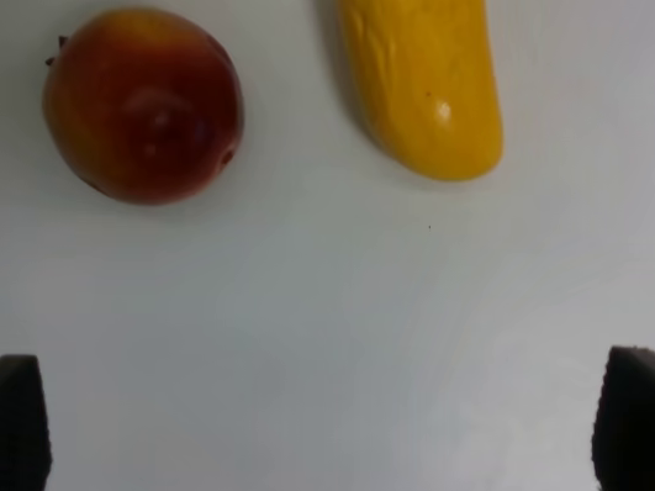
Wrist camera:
i wonder if the pomegranate @ (143, 104) is wider than 15 centimeters
True or false?
=> False
Distance of the pomegranate @ (143, 104) from the lens?
=> 27.8 centimeters
